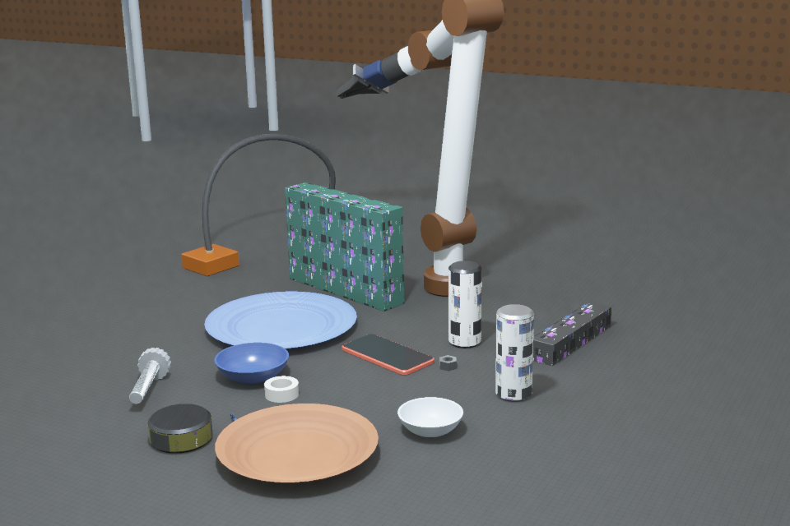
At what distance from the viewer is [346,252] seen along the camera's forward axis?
1.963m

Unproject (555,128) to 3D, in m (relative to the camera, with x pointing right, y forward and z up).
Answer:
(0.478, 3.289, 0.402)

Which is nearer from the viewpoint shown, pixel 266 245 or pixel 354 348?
pixel 354 348

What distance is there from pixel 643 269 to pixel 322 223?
628mm

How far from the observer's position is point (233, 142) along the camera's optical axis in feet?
10.482

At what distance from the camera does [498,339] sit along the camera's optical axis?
5.161 feet

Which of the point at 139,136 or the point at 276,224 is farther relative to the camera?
the point at 139,136

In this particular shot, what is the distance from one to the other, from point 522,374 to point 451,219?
0.456 m

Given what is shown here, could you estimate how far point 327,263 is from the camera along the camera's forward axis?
2.006 meters

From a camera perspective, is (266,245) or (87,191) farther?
(87,191)

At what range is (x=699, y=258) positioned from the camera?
2.165m

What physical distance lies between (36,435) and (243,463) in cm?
31.9

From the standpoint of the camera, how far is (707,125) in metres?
3.292

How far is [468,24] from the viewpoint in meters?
1.773

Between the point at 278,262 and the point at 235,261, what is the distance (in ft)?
0.280

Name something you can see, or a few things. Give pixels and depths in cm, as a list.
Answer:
- bowl [430, 416]: 153.9 cm
- phone [388, 354]: 173.8 cm

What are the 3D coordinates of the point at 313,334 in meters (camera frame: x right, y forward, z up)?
(-0.135, 1.829, -0.120)

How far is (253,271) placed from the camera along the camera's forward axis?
84.31 inches
